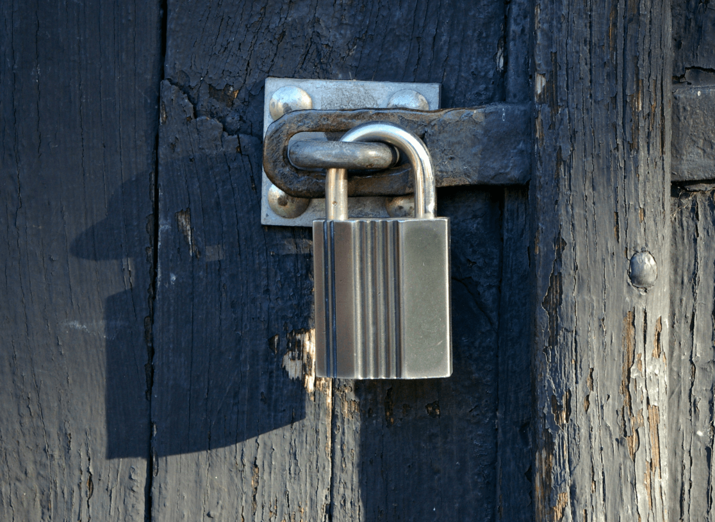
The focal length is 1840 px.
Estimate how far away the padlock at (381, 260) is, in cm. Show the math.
Opposite edges: (378, 122), (384, 378)
Physical size ~ 9.1 cm
Apparent size = sqrt((384 - 378)**2 + (378 - 122)**2) = 256 px
Depth = focal length * physical size / apparent size = 1840 * 9.1 / 256 = 65.4 cm
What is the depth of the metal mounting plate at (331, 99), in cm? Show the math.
Opposite edges: (265, 104), (439, 104)
Physical size ~ 6.5 cm
Apparent size = 439 - 265 = 174 px
Depth = focal length * physical size / apparent size = 1840 * 6.5 / 174 = 68.7 cm
